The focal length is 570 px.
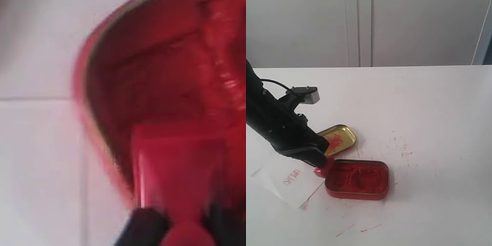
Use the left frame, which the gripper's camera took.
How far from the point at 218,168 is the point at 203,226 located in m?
0.013

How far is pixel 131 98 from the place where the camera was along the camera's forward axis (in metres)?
0.182

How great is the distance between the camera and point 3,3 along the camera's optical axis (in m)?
0.177

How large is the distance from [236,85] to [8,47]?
2.95 inches

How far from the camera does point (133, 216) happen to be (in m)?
0.113

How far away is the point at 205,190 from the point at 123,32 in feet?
0.252

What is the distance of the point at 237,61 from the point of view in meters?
0.192

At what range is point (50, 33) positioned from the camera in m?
0.182

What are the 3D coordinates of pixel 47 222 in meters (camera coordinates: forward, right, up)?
(0.187, -0.024, -0.031)

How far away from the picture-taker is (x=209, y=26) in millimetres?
187

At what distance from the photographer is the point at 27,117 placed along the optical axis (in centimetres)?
18.2

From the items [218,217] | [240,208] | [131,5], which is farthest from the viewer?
[240,208]

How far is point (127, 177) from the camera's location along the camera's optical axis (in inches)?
6.85

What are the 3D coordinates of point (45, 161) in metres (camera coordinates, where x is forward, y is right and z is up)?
(0.185, -0.024, -0.012)

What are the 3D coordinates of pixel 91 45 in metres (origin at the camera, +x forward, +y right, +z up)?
(0.171, -0.009, 0.023)

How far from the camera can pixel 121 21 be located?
0.172 meters

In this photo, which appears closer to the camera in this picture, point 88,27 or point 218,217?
point 218,217

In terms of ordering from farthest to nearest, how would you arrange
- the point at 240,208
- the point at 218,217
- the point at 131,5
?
the point at 240,208
the point at 131,5
the point at 218,217

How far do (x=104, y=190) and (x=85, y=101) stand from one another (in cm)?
3.6

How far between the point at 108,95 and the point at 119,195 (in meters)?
0.035

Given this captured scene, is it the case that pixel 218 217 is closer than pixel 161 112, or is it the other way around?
pixel 218 217
